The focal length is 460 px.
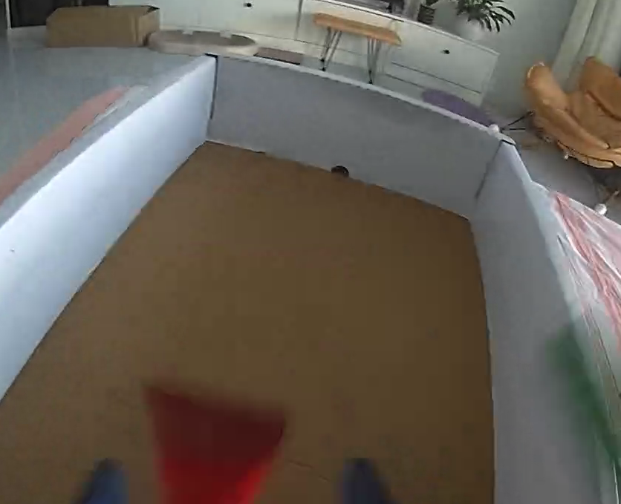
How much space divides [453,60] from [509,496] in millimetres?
2798

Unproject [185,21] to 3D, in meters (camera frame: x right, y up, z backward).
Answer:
(-0.679, 1.452, -2.485)

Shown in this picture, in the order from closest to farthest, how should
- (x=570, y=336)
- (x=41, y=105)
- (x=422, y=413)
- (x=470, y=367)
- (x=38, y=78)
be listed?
(x=570, y=336), (x=422, y=413), (x=470, y=367), (x=41, y=105), (x=38, y=78)

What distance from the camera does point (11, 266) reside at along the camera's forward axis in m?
0.19

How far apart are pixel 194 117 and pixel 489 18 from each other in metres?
2.74

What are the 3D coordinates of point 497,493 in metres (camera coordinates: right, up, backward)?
(0.118, -0.135, -0.230)

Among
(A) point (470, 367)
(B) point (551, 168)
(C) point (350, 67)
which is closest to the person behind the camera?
(A) point (470, 367)

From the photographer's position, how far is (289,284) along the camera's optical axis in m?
0.33

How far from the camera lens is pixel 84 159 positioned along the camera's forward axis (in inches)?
9.57

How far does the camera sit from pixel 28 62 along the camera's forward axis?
2.10m

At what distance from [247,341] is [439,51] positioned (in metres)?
2.73

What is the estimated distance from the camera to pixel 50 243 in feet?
0.75

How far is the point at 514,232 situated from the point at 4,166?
63.08 inches

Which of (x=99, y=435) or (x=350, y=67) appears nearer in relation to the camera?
(x=99, y=435)

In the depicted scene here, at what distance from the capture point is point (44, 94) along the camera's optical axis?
1795 millimetres

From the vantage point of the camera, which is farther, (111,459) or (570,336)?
(570,336)

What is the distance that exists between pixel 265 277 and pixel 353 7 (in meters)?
2.57

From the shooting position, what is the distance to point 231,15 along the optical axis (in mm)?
2470

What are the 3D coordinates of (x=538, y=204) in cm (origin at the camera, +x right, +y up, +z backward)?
(17.5, 4.4, -32.1)

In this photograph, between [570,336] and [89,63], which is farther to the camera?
[89,63]

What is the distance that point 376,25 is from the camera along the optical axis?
2468 mm

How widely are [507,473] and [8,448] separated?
0.28m

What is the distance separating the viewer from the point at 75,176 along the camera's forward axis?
0.24 m
